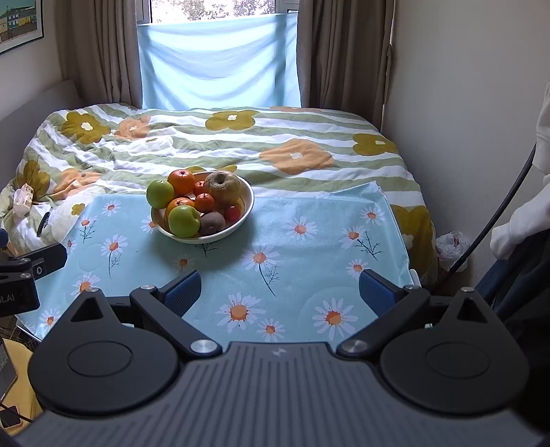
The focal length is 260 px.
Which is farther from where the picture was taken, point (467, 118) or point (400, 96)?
point (400, 96)

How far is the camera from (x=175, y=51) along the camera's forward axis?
137.2cm

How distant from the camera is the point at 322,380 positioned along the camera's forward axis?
0.046m

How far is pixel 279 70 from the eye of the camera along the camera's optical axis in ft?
4.978

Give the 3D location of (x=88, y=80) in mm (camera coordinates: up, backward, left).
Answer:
(912, -1231, 1312)

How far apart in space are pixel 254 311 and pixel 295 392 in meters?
0.321

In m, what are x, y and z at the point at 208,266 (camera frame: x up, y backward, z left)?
(-0.088, -0.400, 0.112)

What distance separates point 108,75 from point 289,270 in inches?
69.03

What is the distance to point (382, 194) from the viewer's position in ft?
1.718

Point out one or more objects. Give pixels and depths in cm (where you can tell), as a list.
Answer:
- daisy-print cloth [299,251]: 42.7 cm
- white sleeve [523,220]
- kiwi [212,222]: 40.9 cm

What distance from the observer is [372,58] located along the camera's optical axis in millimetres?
1270

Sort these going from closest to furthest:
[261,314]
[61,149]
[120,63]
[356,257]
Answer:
[261,314] → [356,257] → [61,149] → [120,63]

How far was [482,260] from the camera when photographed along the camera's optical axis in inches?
25.44

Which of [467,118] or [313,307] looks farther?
[467,118]

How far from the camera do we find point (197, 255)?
415 mm

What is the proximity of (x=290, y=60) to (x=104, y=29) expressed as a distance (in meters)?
1.272

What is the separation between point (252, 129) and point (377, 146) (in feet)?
1.901

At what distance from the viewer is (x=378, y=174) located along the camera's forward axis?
86.7cm
